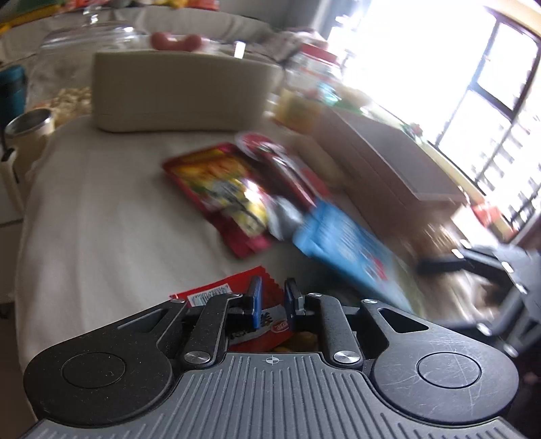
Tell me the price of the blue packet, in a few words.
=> Can't tell from the photo.
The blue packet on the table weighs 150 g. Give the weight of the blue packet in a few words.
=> 150 g
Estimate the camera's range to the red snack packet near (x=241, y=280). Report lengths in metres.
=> 0.180 m
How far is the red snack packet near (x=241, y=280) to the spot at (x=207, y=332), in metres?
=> 0.108 m
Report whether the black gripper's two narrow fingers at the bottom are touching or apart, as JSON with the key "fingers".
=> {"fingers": "apart"}
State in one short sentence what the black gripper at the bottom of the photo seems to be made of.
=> It seems to be made of black plastic, with metal screws.
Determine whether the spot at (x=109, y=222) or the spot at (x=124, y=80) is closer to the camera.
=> the spot at (x=109, y=222)
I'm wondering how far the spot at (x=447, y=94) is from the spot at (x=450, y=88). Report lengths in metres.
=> 0.095 m
